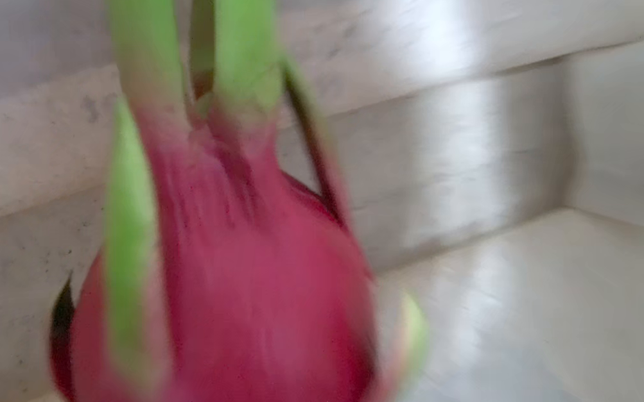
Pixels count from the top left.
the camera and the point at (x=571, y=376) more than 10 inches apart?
No.
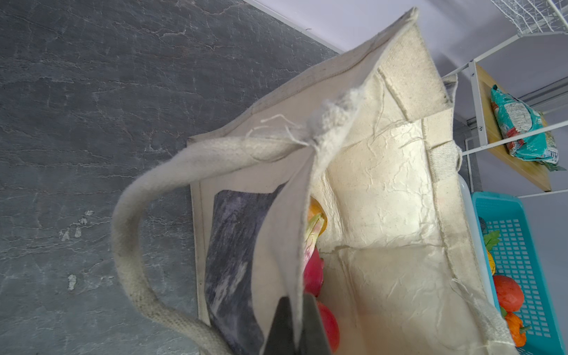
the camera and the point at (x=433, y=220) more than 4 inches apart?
Yes.
